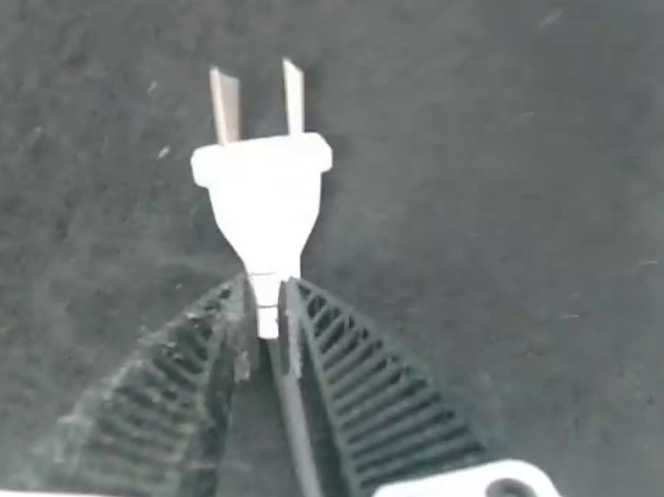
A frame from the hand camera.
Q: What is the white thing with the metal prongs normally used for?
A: Connecting to mains electricity
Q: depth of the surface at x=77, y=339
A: Approximately 0.122 m.
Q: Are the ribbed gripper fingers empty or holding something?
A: Holding something
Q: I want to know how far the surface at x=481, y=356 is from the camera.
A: Approximately 0.151 m.
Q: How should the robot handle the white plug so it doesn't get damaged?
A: Hold it by its plastic body and avoid bending the metal prongs.
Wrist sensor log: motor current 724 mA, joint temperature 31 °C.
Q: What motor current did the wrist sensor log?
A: The motor current was 724 mA.
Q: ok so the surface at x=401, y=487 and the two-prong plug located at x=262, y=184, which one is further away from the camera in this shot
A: The two-prong plug located at x=262, y=184.
